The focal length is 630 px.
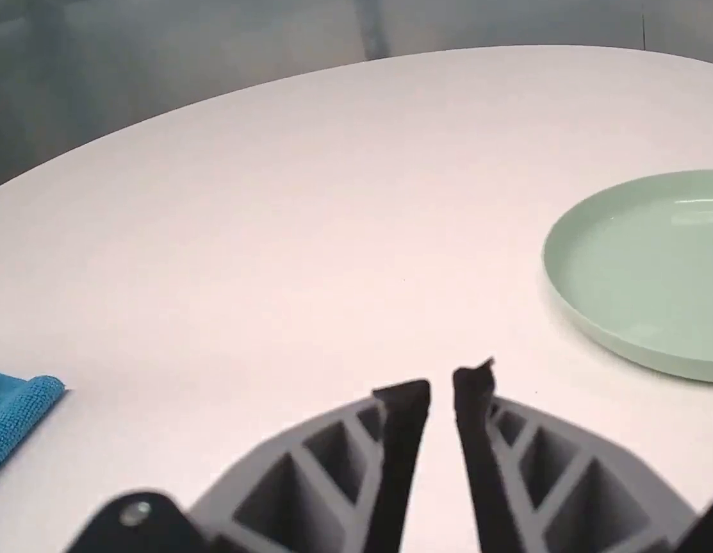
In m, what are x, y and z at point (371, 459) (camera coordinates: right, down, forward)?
(0.002, 0.028, 0.095)

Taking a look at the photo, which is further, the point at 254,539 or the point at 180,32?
the point at 180,32

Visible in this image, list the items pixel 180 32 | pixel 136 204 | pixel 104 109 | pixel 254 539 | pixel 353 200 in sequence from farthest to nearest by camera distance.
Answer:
pixel 104 109 > pixel 180 32 > pixel 136 204 > pixel 353 200 > pixel 254 539

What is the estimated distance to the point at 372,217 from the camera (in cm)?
46.4

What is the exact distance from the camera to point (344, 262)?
0.42 m

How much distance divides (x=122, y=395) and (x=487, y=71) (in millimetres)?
595

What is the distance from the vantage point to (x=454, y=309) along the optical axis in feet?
1.12

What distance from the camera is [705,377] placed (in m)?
0.24

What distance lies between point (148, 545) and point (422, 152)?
50.6cm

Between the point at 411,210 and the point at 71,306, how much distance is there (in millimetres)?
250

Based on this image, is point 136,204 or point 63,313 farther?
point 136,204

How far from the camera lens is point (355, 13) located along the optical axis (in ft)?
3.29

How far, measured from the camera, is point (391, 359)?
0.32m

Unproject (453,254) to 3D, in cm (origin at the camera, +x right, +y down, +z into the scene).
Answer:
(6.0, -1.3, 39.2)

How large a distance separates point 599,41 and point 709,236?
0.73 m

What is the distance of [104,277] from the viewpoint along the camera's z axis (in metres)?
0.48

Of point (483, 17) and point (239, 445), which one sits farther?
point (483, 17)

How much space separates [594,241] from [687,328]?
9.0 cm

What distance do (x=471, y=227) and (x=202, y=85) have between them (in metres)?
0.85

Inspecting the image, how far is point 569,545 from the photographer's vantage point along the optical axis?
84mm

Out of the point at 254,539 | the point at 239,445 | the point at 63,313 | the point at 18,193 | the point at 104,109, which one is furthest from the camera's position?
the point at 104,109

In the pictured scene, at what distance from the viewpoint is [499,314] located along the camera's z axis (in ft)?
1.07

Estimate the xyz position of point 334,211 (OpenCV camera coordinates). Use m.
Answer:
(-0.019, -0.051, 0.487)
